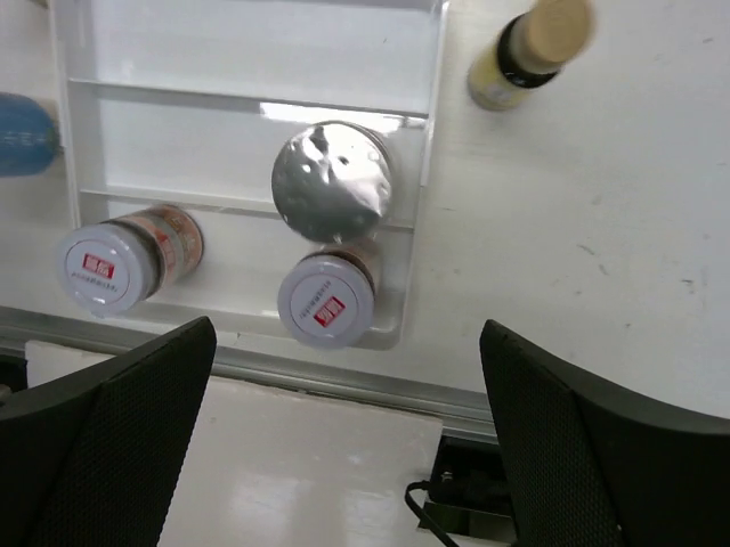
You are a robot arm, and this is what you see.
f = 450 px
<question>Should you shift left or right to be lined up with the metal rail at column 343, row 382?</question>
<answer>left</answer>
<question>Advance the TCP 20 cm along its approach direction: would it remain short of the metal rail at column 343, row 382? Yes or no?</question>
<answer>no</answer>
